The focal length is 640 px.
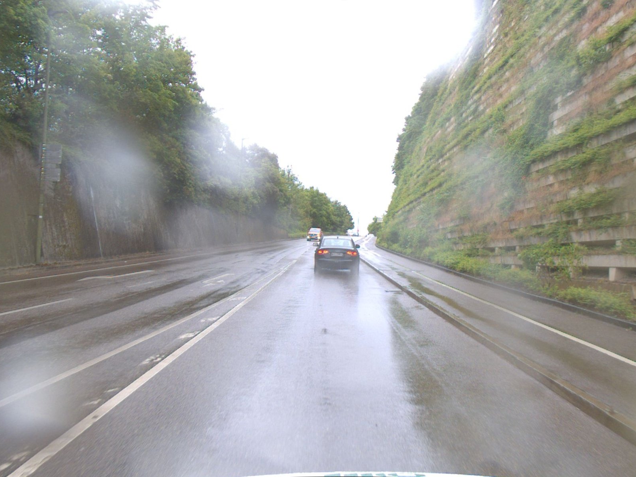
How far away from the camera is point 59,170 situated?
21392 millimetres

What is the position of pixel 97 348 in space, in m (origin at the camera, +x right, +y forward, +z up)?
(-2.86, 8.47, -1.36)

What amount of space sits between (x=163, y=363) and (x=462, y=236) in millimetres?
23883

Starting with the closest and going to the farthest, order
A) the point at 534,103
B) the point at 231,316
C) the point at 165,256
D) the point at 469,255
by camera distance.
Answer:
the point at 231,316, the point at 534,103, the point at 469,255, the point at 165,256

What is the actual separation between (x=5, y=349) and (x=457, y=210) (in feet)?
80.8

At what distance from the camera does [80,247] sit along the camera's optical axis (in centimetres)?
2422

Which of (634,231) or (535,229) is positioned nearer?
(634,231)

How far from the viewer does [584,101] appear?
733 inches

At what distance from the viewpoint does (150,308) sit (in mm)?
12923

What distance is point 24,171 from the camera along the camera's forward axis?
2131 centimetres

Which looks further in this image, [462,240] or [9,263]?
[462,240]

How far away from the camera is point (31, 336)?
939 centimetres

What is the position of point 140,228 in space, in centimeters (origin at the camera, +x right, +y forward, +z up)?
(-833, 3050, 43)

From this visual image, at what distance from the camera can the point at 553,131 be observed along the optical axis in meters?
21.1

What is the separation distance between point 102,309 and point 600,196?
36.9 feet

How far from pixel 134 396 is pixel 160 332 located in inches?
150

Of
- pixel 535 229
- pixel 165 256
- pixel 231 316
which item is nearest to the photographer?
pixel 231 316

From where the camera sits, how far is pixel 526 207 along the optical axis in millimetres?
21335

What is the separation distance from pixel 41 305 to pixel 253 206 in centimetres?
4386

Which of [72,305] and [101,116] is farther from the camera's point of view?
[101,116]

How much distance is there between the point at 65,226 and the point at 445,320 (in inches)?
640

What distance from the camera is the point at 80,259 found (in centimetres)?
2413

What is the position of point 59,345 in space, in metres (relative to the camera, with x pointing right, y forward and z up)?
(-3.45, 8.72, -1.36)
